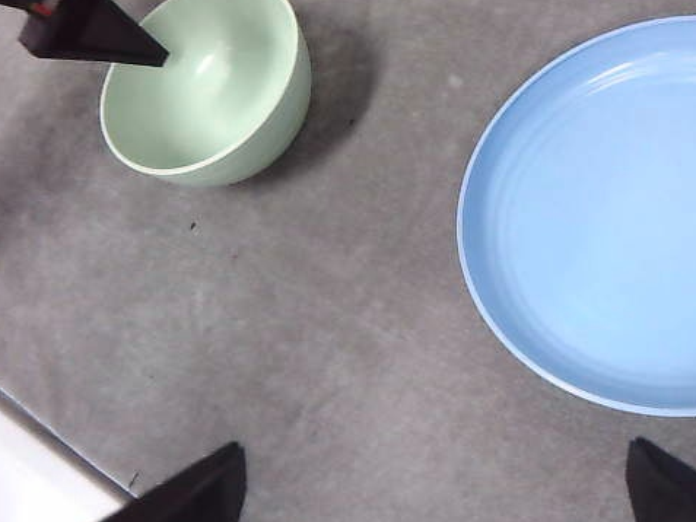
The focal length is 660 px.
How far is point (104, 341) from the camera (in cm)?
41.5
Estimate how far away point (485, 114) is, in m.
0.38
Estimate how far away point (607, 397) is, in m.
0.29
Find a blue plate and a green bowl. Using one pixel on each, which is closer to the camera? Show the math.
Blue plate: pixel (676, 210), depth ≈ 32.6 cm
Green bowl: pixel (209, 117), depth ≈ 42.9 cm
Depths: 32.6 < 42.9
Answer: blue plate
